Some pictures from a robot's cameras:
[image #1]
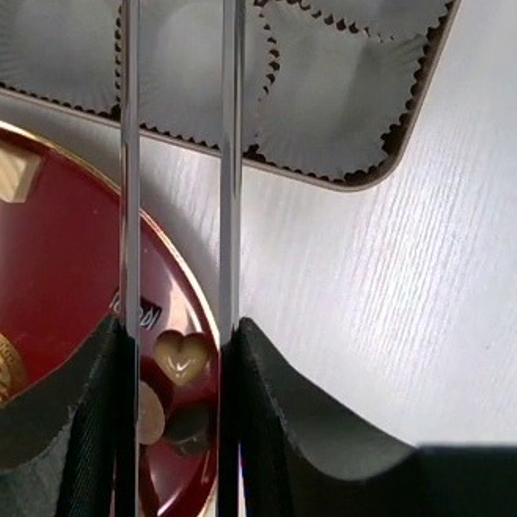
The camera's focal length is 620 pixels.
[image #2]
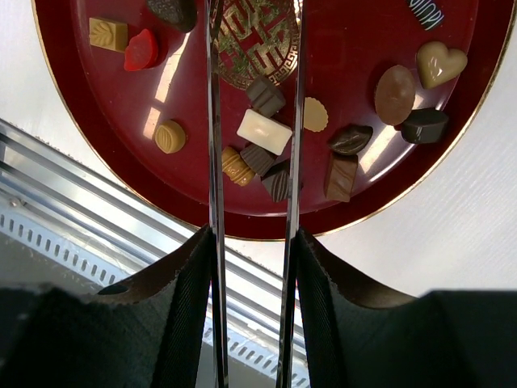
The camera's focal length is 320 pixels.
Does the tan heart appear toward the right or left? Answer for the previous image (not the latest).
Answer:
left
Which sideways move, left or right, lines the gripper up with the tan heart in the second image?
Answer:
right
